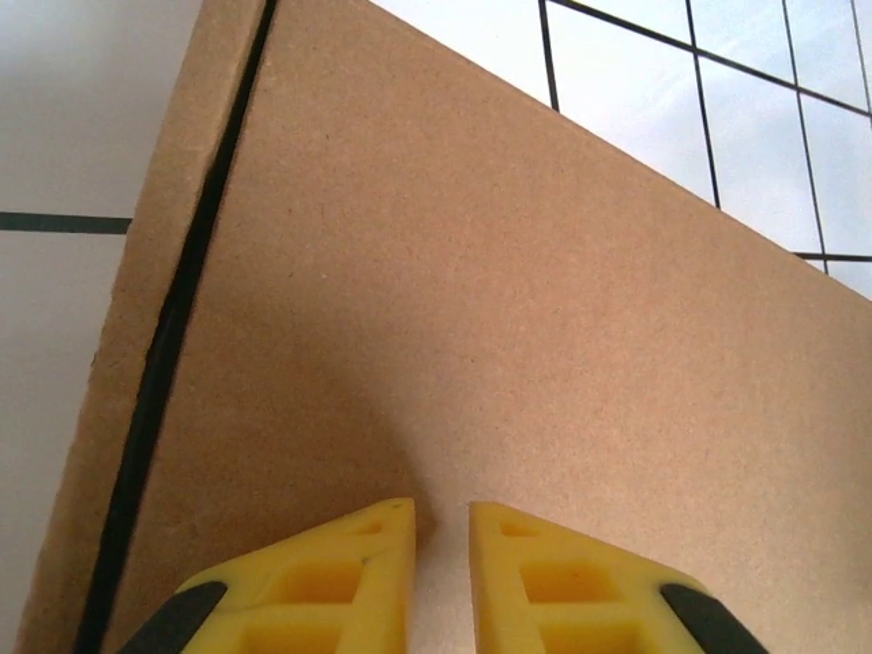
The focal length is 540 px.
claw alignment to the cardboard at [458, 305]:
right by 0.4 centimeters, then up by 2.7 centimeters
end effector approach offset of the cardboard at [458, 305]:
3.4 centimeters
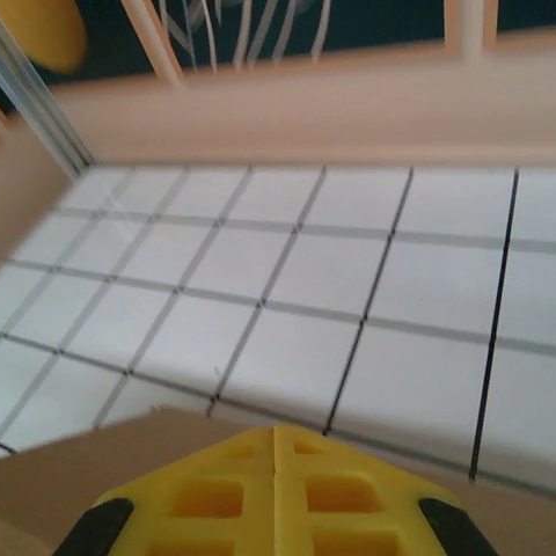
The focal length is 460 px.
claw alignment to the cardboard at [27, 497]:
left by 10.2 centimeters, then down by 9.3 centimeters
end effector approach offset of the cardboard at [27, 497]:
6.1 centimeters
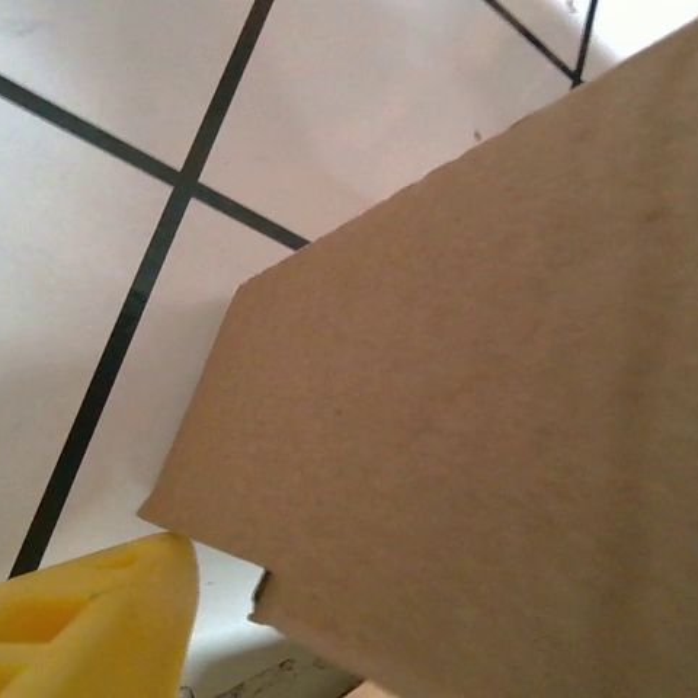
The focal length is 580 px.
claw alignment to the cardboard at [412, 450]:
right by 0.5 centimeters, then up by 3.6 centimeters
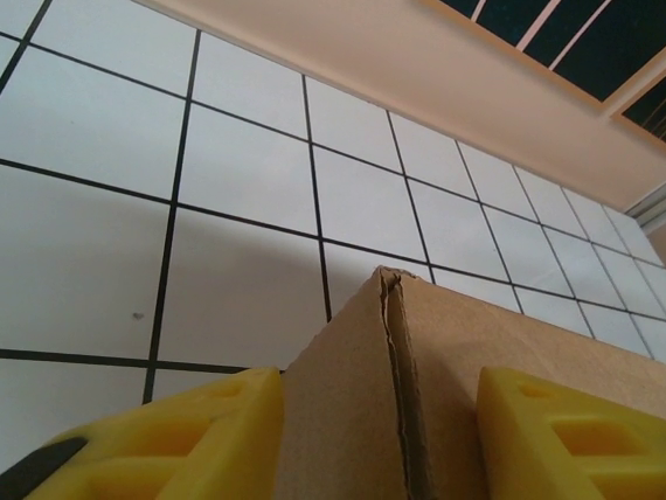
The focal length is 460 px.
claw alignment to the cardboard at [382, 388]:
right by 0.1 centimeters, then up by 0.1 centimeters
